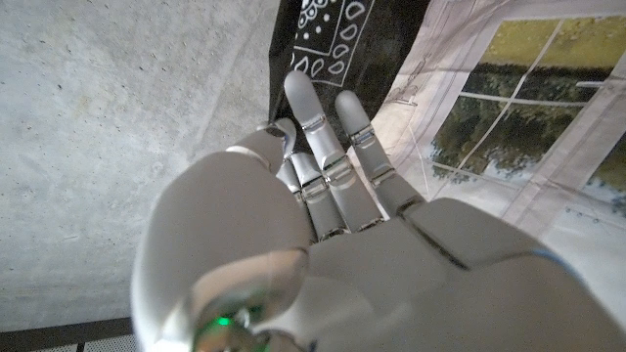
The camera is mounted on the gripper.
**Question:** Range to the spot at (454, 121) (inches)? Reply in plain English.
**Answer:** The camera sees the spot at (454, 121) at a depth of 15.0 in.

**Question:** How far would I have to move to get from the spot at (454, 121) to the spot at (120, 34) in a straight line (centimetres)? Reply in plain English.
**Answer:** A straight line from the spot at (454, 121) to the spot at (120, 34) would be 83.1 cm long.

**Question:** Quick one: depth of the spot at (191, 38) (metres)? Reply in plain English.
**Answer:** Measured from the camera, the spot at (191, 38) is 0.666 m away.

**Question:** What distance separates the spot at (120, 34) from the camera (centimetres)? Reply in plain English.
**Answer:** The distance from the camera to the spot at (120, 34) is 58.5 cm.

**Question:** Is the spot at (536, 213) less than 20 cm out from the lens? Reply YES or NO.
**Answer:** NO

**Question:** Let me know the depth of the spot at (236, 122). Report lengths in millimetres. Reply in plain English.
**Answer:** In this image, the depth of the spot at (236, 122) is roughly 850 mm.

